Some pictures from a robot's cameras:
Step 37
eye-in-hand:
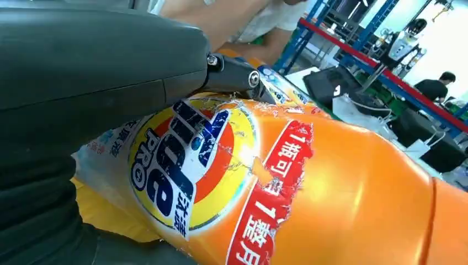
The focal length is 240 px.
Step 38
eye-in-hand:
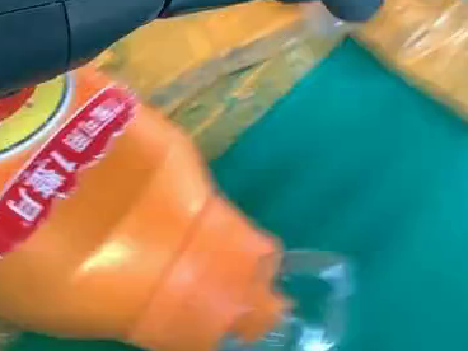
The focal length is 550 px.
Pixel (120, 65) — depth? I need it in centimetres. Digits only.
23.7
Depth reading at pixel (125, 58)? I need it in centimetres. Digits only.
24.0
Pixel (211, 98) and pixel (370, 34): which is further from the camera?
pixel (370, 34)
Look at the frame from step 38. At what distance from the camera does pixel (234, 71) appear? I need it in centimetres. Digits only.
26.3
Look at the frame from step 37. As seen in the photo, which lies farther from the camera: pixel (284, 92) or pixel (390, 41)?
pixel (390, 41)
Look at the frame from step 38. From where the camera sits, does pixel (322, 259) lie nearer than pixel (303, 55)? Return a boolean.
True
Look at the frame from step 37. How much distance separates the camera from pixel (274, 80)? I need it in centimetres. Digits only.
48.2
